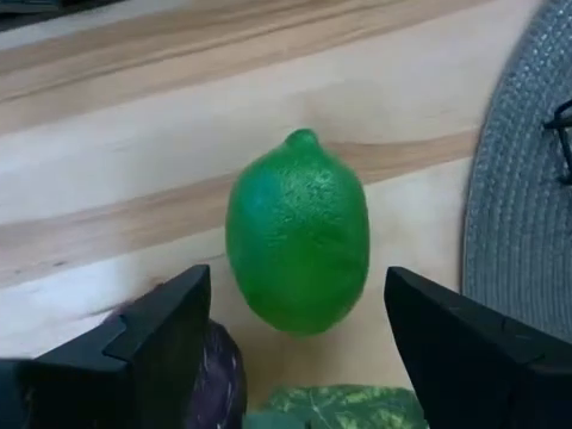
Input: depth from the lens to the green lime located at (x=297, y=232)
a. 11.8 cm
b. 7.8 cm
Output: a
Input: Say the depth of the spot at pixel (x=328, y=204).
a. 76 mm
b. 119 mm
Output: b
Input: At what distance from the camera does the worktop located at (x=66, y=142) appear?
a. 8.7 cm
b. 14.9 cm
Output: b
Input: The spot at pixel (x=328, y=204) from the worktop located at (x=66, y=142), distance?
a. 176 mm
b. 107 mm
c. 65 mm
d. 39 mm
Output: b
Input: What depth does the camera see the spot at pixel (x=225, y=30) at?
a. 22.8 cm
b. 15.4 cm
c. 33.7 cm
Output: b
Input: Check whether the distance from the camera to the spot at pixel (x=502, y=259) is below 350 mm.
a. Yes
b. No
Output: a
